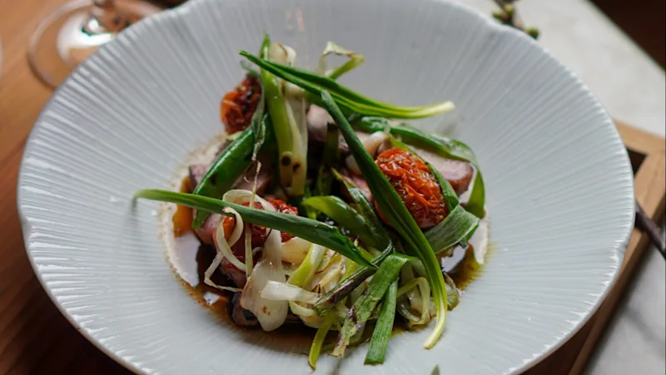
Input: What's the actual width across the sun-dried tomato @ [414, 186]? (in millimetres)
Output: 27 mm
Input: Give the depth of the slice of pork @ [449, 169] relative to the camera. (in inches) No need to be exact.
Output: 16 in
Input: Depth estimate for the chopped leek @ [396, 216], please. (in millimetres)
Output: 371 mm
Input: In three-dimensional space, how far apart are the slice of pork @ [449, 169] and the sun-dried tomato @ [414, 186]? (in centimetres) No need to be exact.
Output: 3 cm
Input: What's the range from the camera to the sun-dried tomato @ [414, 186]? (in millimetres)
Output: 378 mm
